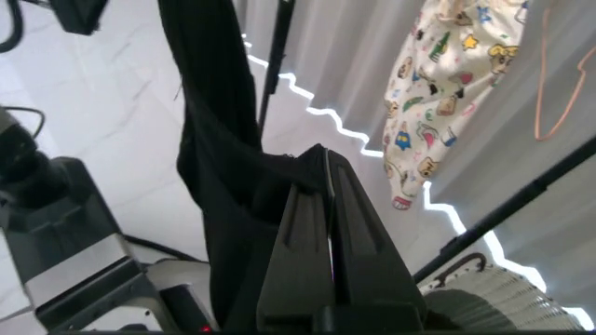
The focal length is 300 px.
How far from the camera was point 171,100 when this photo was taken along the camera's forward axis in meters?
1.471

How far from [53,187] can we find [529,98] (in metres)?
1.227

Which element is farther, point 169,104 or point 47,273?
point 169,104

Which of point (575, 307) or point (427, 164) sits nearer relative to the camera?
point (427, 164)

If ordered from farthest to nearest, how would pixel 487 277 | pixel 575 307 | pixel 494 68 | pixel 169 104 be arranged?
pixel 169 104, pixel 575 307, pixel 487 277, pixel 494 68

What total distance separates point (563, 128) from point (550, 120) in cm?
4.1

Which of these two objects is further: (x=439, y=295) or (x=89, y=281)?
(x=439, y=295)

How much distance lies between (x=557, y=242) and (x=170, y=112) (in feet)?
5.366

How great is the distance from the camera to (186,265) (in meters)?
0.808

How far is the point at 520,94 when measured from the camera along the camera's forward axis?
3.036 ft

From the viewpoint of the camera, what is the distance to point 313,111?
1.653 metres

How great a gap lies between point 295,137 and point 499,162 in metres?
0.876

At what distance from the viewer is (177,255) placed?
1.043m

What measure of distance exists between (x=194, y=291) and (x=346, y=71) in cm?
109.7

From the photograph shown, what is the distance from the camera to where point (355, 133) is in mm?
1572

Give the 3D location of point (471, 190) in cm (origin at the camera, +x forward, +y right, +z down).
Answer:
(119.2, 70.7, 8.4)

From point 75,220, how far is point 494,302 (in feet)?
3.243

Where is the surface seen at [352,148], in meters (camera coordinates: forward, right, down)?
(1.553, 0.296, -0.107)

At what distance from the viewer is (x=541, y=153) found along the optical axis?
94.7 cm

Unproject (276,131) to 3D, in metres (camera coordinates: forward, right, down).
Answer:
(1.518, -0.095, -0.189)

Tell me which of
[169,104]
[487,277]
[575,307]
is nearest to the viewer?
[487,277]

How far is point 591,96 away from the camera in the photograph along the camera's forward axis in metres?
0.789

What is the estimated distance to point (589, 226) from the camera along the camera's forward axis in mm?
930
